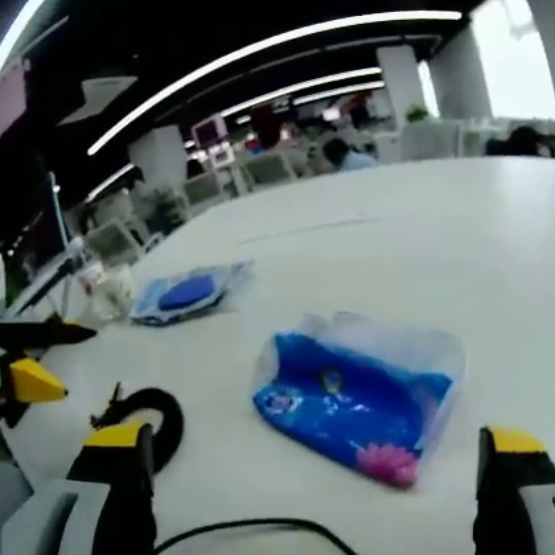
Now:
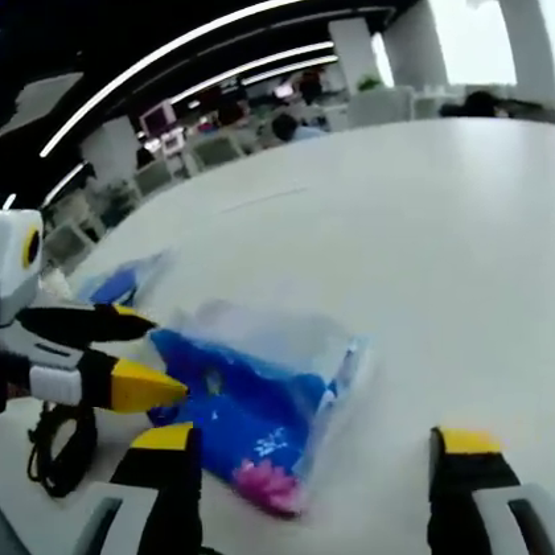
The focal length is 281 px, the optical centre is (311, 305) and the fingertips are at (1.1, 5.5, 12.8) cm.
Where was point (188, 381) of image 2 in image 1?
[305, 380]
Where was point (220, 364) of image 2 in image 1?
[346, 365]
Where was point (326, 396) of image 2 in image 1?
[448, 392]
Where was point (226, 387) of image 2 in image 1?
[346, 386]
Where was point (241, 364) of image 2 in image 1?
[370, 365]
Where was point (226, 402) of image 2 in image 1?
[345, 398]
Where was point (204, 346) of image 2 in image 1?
[334, 350]
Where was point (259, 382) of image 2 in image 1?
[384, 381]
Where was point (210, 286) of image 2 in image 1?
[293, 297]
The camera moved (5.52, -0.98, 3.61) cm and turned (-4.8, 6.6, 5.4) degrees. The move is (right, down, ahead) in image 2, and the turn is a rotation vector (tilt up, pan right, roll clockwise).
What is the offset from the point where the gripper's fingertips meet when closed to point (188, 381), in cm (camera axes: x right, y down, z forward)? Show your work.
Match in image 1: (305, 380)
Lens distortion: too large to triangulate
Depth by eye ≈ 16.7 cm
Right of the camera ≈ -8.0 cm
Down from the camera ≈ 4.9 cm
Offset = (right, down, depth) − fingertips = (-8.0, 4.9, 16.7) − (1.1, 5.5, 12.8) = (-9.1, -0.6, 3.9) cm
Is that point where the fingertips would close? no
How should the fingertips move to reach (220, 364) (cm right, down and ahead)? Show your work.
Match in image 1: (346, 365)
Lens distortion: small
Corrected for the turn = (346, 365) rotated by (4.8, -6.6, -5.4) degrees = (317, 338)
Shift in x = 317 − 220 = 97 px
Pixels from centre = 317 − 311 = 6 px
Depth = (focal length × move right − pixels from centre × move ahead) ÷ shift = (281 × 5.52 − 6 × 3.61) ÷ 97 = (1551.12 − 21.66) ÷ 97 = 1529.46 ÷ 97 = 15.8 cm
Right of the camera ≈ -5.4 cm
Down from the camera ≈ 3.5 cm
Offset = (right, down, depth) − fingertips = (-5.4, 3.5, 15.8) − (1.1, 5.5, 12.8) = (-6.5, -2.0, 3.0) cm
Is that point where the fingertips would close? no
